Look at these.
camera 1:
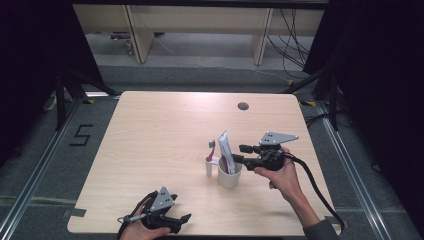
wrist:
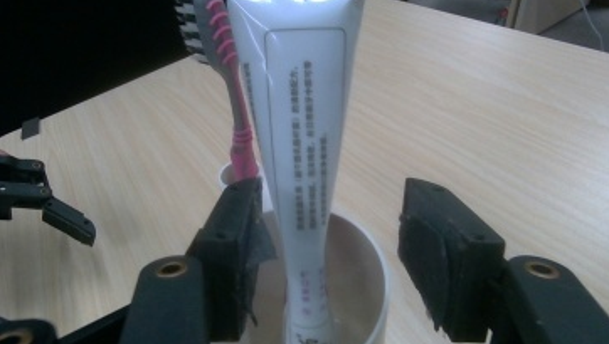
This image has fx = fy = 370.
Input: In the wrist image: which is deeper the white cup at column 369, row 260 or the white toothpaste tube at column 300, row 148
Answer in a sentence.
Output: Of the white cup at column 369, row 260 and the white toothpaste tube at column 300, row 148, the one sitting further away is the white cup.
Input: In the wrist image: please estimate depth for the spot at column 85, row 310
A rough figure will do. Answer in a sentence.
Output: The photo places the spot at column 85, row 310 at a depth of 25 centimeters.
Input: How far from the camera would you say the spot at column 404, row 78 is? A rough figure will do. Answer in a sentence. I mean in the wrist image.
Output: The range from the camera to the spot at column 404, row 78 is 41 centimeters.
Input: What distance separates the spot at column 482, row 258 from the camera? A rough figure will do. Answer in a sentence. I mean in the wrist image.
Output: The spot at column 482, row 258 appears at a camera distance of 7 centimeters.
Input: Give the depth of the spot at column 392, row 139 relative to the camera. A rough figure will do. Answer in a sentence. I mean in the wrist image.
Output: The estimated depth of the spot at column 392, row 139 from the camera is 33 centimeters.
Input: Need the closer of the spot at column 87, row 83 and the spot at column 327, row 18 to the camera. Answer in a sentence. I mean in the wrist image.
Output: Between the spot at column 87, row 83 and the spot at column 327, row 18, the one that comes first in depth is the spot at column 327, row 18.
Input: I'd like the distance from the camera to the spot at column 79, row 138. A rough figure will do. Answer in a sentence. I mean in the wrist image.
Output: The camera is separated from the spot at column 79, row 138 by 42 centimeters.
